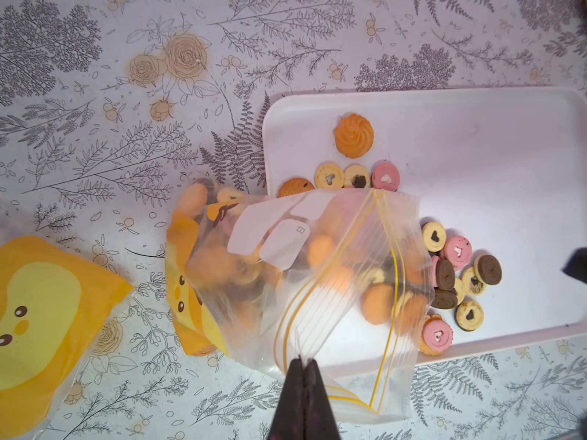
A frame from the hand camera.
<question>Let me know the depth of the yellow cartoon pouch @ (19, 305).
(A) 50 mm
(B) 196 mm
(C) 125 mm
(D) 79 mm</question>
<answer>(B)</answer>
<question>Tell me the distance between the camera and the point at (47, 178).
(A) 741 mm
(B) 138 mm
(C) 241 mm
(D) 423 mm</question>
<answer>(C)</answer>
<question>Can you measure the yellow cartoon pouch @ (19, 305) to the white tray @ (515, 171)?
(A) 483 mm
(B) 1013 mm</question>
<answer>(A)</answer>
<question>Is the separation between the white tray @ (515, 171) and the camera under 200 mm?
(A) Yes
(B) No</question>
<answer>(B)</answer>
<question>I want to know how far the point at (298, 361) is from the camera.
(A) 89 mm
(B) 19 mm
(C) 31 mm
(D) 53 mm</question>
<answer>(A)</answer>
